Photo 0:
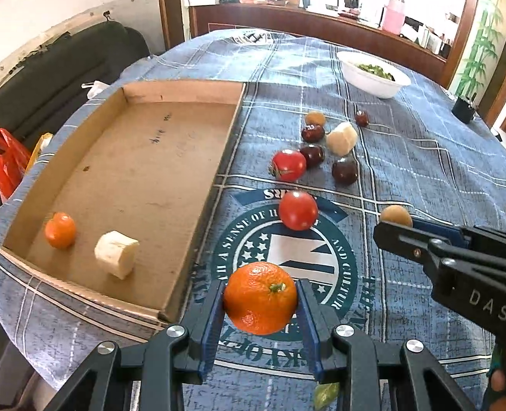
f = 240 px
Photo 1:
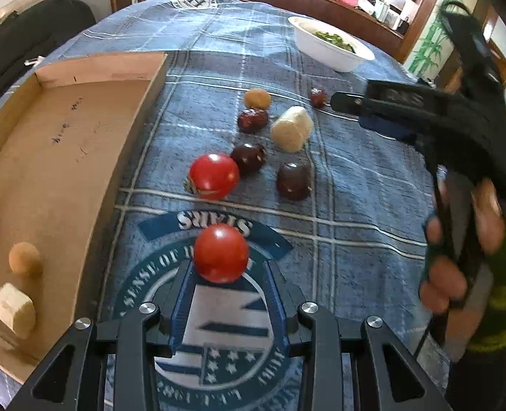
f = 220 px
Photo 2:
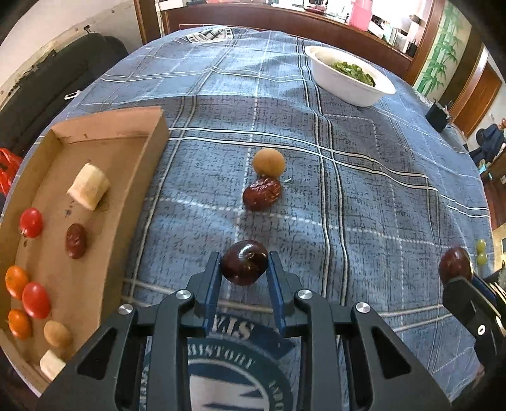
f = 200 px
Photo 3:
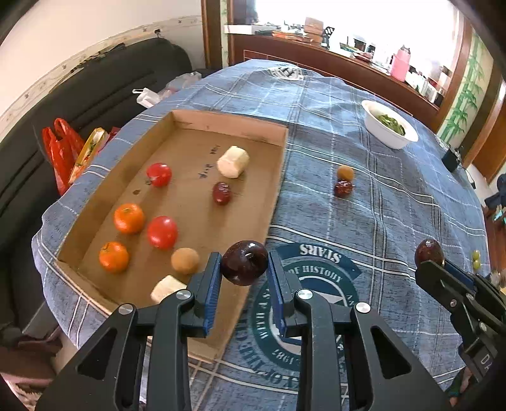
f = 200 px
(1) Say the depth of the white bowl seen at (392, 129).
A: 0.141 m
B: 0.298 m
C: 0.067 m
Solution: B
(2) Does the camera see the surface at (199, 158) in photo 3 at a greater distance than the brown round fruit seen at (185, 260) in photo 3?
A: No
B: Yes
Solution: B
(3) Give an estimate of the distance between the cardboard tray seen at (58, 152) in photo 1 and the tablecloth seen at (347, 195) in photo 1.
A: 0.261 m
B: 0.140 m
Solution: A
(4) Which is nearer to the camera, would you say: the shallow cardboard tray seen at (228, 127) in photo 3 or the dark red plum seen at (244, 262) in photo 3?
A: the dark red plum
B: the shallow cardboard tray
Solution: A
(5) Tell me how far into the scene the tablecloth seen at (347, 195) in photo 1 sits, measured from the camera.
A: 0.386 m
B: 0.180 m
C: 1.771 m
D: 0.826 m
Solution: B
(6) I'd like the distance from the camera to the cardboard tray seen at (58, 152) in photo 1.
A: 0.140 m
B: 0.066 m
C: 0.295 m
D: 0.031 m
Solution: A
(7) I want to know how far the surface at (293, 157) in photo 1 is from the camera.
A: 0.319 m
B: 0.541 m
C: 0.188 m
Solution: C
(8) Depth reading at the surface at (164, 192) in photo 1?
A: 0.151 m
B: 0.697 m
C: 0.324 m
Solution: A
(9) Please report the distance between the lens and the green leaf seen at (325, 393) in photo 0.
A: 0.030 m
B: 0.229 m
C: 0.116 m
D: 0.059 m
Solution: C
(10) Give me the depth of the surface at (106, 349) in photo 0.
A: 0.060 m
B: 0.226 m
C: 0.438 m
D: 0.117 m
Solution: A
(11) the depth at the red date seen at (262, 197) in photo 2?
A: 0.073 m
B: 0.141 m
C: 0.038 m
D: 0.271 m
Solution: B
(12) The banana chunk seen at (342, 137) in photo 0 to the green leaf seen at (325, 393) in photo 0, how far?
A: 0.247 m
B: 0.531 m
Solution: A
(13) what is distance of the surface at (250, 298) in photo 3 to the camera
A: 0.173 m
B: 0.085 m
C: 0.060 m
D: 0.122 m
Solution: A
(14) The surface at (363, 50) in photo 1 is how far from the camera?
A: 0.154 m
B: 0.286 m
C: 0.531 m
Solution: B
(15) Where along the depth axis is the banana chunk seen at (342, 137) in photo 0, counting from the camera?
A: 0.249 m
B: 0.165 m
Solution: A
